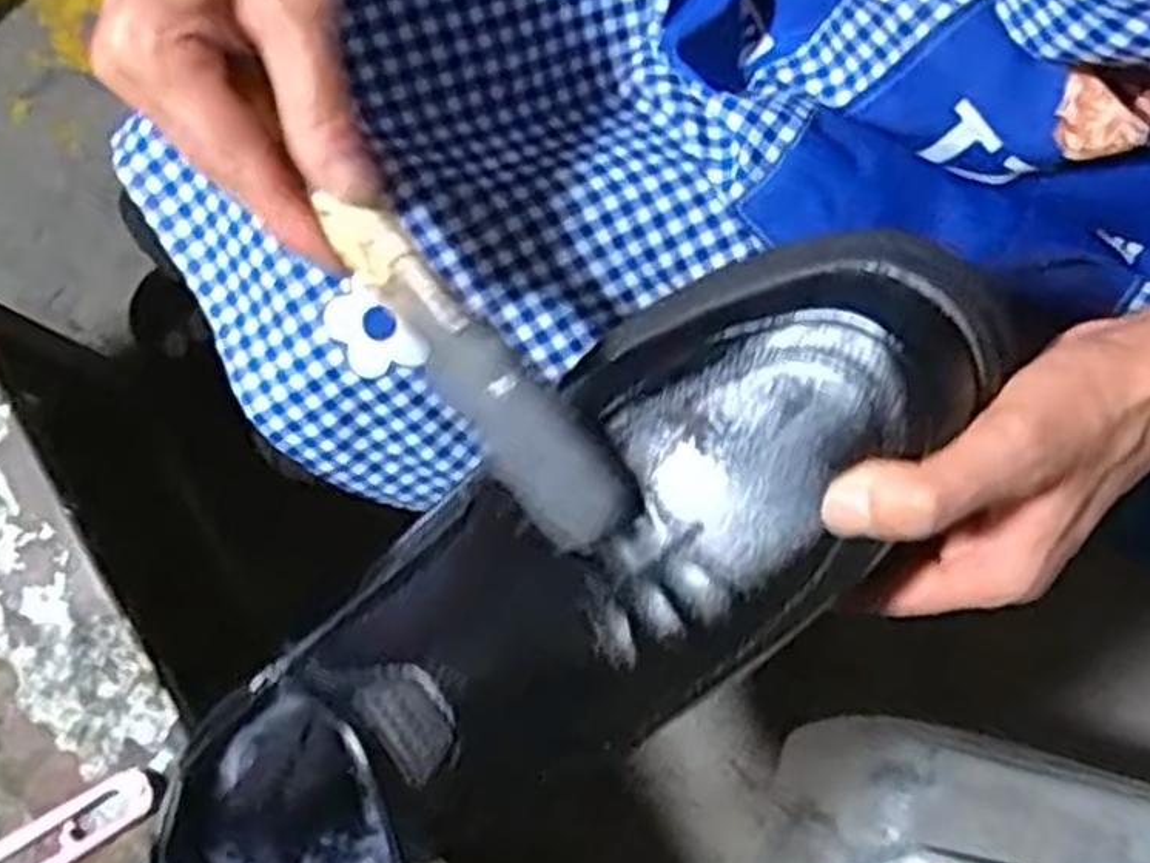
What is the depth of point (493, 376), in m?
0.30
